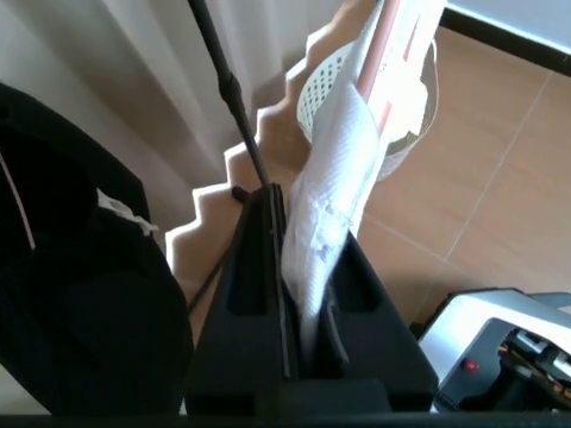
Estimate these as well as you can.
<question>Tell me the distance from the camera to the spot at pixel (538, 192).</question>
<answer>Approximately 1.34 m.</answer>
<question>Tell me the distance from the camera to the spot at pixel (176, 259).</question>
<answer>Approximately 1.40 m.</answer>
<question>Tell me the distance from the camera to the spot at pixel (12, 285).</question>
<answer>Approximately 0.29 m.</answer>
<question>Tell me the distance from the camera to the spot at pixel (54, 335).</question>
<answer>Approximately 0.32 m.</answer>
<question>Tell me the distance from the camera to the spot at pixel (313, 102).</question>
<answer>Approximately 1.30 m.</answer>
